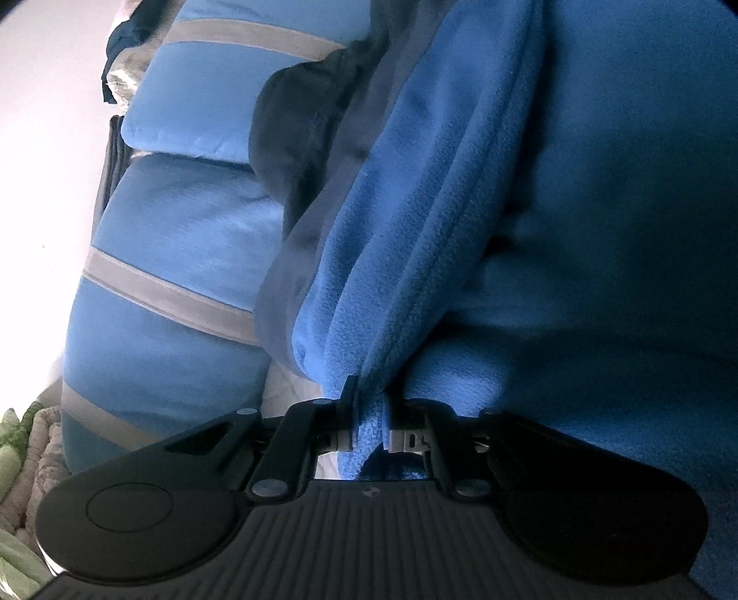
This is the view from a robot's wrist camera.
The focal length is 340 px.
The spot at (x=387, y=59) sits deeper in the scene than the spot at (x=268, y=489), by 22 centimetres.
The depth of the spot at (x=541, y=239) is 12 centimetres.
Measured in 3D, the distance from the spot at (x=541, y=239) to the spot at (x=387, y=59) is 28 centimetres.
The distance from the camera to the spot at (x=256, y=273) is 41 centimetres.
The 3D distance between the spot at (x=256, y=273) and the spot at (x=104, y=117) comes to 61 centimetres.
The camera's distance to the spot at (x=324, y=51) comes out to 37 centimetres.
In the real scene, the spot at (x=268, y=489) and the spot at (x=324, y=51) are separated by 50 centimetres, point to point.
